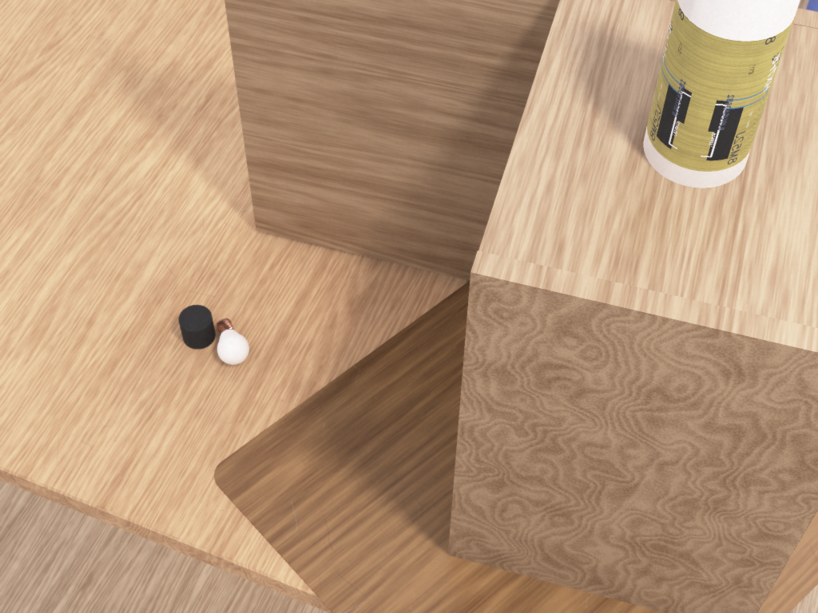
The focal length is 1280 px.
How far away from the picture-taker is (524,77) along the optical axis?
0.991 metres

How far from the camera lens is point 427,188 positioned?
1.129 metres

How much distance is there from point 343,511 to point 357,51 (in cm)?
38.1

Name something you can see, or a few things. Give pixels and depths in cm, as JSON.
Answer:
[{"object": "bulb", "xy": [231, 343], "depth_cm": 114.4}]

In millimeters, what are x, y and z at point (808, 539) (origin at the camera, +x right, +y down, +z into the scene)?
(334, 194, 1066)

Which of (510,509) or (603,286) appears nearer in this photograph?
(603,286)

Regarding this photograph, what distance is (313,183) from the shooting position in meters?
1.169

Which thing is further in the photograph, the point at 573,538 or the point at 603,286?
the point at 573,538

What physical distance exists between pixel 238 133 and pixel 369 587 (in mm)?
526

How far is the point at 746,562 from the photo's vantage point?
0.924 m

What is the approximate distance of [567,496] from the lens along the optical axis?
0.921 meters

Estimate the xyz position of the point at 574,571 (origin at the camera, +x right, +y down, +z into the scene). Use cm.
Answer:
(13.1, 21.1, 101.4)

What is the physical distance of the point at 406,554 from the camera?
1054 millimetres

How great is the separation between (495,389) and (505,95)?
0.934 feet

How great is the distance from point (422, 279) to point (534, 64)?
0.305 meters

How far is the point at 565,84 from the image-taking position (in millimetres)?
836

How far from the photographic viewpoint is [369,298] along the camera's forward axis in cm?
121.1

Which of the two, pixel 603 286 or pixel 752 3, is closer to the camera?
pixel 752 3
